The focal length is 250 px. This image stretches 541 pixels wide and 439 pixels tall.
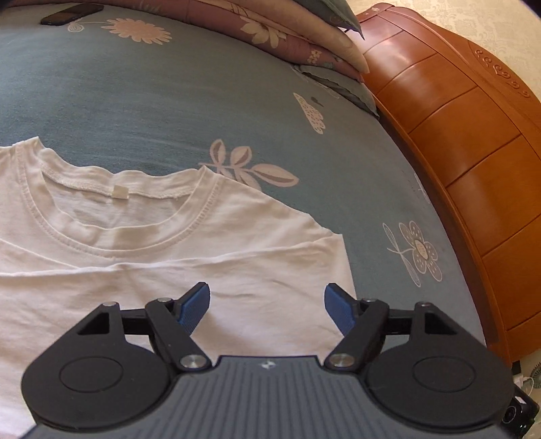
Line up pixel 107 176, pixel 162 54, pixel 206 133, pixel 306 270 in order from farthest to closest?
pixel 162 54
pixel 206 133
pixel 306 270
pixel 107 176

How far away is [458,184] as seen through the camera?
643 millimetres

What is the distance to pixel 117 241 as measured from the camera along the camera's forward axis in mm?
152

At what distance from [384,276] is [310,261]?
0.143 meters

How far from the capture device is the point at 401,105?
82.0 centimetres

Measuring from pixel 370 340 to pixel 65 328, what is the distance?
15.6 centimetres

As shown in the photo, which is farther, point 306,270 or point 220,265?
point 306,270

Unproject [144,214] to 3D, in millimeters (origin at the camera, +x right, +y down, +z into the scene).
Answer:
(-93, -10, 175)

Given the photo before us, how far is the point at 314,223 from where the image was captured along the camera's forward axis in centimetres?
27.5

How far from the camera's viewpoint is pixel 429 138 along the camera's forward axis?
28.75 inches

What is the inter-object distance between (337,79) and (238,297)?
2.780ft

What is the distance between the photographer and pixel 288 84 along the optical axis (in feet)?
1.696

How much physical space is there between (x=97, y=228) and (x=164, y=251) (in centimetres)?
5.3

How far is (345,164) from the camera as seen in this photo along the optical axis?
429 millimetres

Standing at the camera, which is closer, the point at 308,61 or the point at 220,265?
the point at 220,265

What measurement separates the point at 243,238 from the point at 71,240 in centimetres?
14.0

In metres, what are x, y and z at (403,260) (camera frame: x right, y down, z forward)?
(0.227, 0.055, 0.376)

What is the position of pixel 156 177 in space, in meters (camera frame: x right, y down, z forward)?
(-0.096, -0.043, 0.198)

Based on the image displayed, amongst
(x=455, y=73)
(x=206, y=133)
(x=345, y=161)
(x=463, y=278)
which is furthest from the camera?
(x=455, y=73)

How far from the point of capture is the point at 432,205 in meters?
0.699

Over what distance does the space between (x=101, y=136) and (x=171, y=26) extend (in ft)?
1.427

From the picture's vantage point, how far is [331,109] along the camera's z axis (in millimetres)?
580

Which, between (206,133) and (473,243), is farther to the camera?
(473,243)
